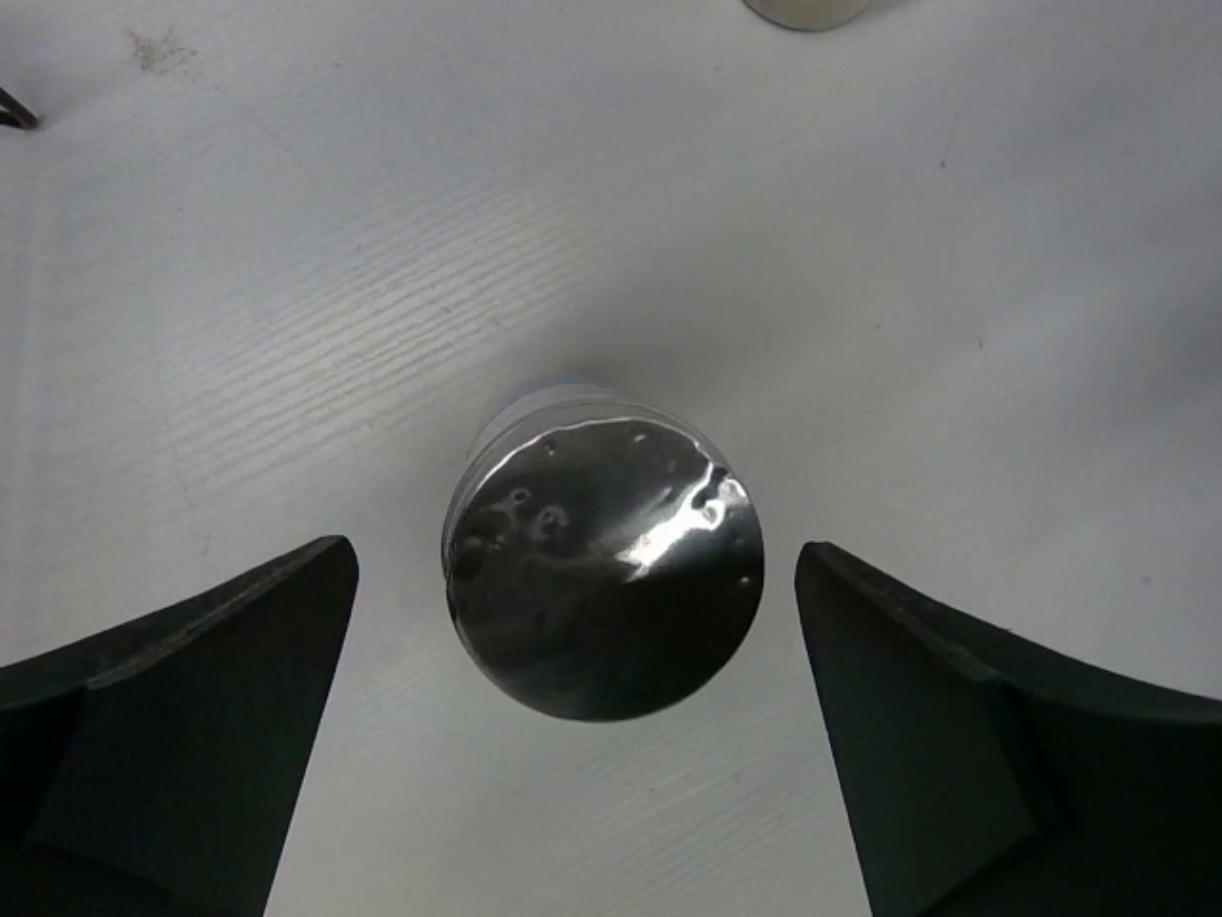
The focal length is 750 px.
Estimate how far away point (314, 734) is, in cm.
13.2
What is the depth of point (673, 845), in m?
0.31
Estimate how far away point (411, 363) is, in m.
0.26
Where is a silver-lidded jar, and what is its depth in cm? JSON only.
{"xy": [604, 543], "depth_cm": 13.3}
